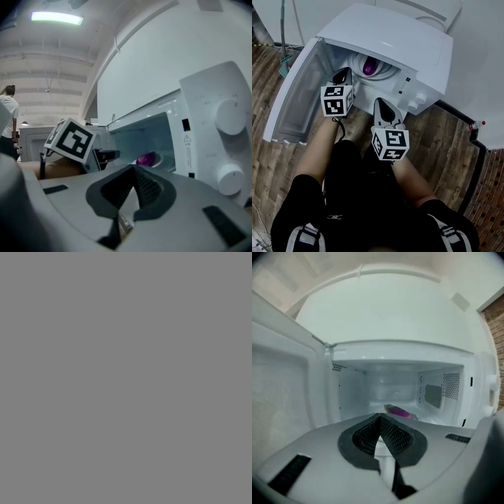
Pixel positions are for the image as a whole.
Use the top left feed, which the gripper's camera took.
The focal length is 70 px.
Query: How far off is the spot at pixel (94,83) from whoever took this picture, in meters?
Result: That's 1.801 m.
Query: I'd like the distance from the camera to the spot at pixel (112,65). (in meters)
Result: About 1.139 m.
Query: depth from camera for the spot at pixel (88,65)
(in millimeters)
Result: It's roughly 2166 mm from the lens.
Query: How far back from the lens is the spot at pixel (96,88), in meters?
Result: That's 2.003 m.
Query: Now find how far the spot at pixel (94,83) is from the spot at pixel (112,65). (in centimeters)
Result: Approximately 88.1 cm.
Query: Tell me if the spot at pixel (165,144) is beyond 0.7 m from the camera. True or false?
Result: False
